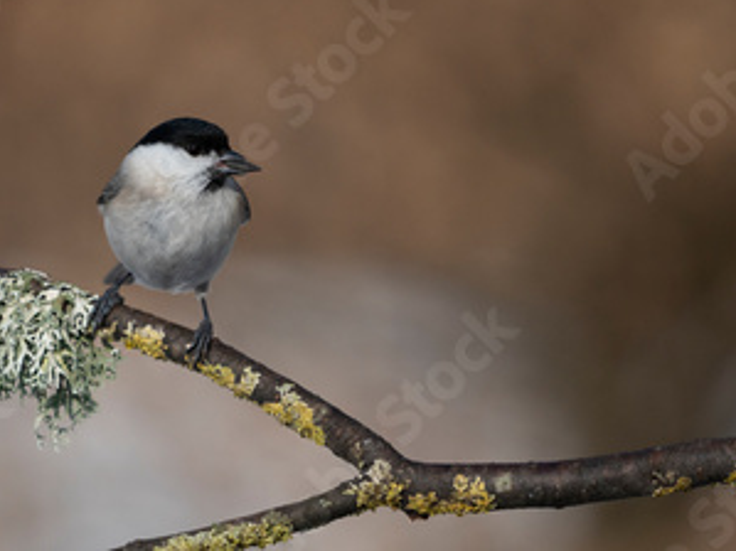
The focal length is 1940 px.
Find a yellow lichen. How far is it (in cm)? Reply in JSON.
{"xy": [456, 500], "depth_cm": 64.0}
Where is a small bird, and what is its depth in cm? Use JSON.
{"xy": [173, 215], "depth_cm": 74.2}
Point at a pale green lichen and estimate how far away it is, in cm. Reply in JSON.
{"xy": [20, 343], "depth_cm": 68.1}
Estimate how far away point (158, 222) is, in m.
0.74
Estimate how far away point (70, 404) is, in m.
0.69
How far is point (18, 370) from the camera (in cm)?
67.8
